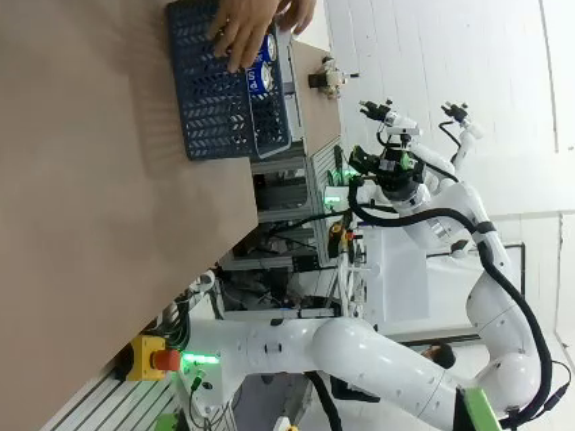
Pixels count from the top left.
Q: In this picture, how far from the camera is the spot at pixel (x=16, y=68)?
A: Roughly 44.0 cm
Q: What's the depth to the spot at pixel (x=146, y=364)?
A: Roughly 77.0 cm
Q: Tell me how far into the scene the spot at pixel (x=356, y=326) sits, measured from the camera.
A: Roughly 88.6 cm
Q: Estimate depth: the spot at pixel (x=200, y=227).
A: Roughly 84.8 cm
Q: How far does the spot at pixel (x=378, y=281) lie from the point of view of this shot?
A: Roughly 300.0 cm
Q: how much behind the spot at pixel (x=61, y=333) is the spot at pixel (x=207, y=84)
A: Roughly 30.0 cm
